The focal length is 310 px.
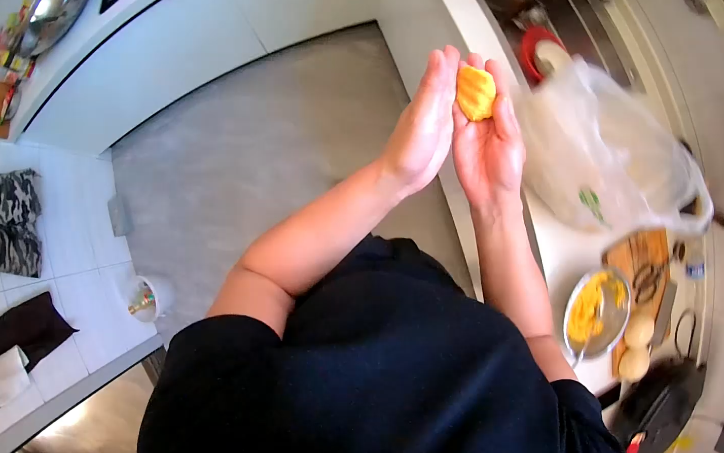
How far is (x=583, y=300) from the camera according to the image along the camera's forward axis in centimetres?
48.7

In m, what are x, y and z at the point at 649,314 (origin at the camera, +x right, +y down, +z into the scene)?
(0.708, 0.212, 0.496)

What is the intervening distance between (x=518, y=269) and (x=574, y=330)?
38.2 centimetres

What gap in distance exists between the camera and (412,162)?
0.750 feet

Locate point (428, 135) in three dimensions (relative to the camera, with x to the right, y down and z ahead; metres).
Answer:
(0.048, -0.068, 0.221)

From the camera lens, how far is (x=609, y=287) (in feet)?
1.632

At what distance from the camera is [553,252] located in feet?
1.700

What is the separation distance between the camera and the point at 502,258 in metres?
0.311

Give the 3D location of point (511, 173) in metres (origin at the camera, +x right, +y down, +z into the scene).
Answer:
(0.141, -0.052, 0.269)

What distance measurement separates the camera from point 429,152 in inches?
9.14

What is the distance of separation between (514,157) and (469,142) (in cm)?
4.9

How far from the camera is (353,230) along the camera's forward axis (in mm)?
289

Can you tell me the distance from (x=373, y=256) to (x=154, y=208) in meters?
1.479

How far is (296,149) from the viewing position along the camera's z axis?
1336 mm

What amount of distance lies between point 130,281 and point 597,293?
1810 mm

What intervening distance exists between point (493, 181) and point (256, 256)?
254 millimetres

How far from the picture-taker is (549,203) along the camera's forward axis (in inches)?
18.31
